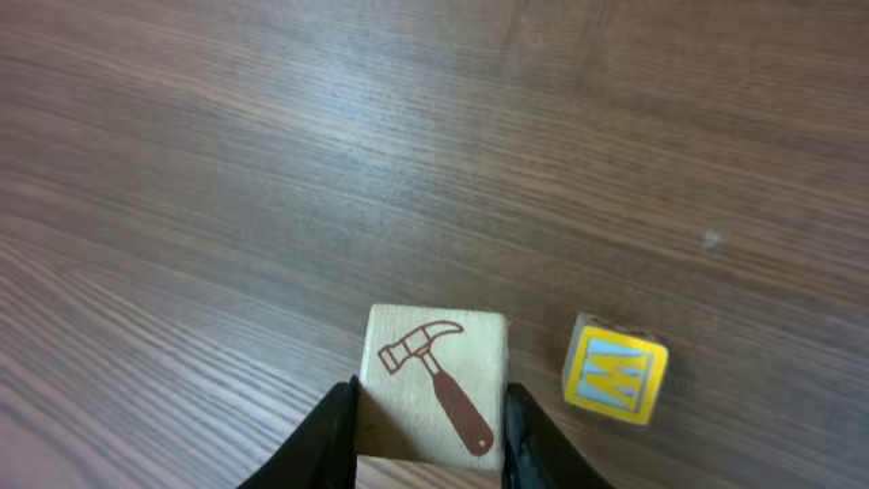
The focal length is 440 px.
Prompt: A horizontal scan of the image sees the yellow-faced cube at pixel (617, 361) before the pale tan hammer cube at pixel (432, 378). At which edge, left or right, does the scan finish?
Response: left

Prompt: If this photo were converted to a disparity image with closer points shown lighter, which would be lighter, the pale tan hammer cube at pixel (432, 378) or the yellow-faced cube at pixel (617, 361)?
Response: the pale tan hammer cube

Prompt: Cropping steadily from the right border, which object starts losing pixels first: the pale tan hammer cube at pixel (432, 378) or the yellow-faced cube at pixel (617, 361)?
Response: the yellow-faced cube

Prompt: Would the yellow-faced cube at pixel (617, 361) need a longer hook than the pale tan hammer cube at pixel (432, 378) to pull it in to the camera?
Response: yes

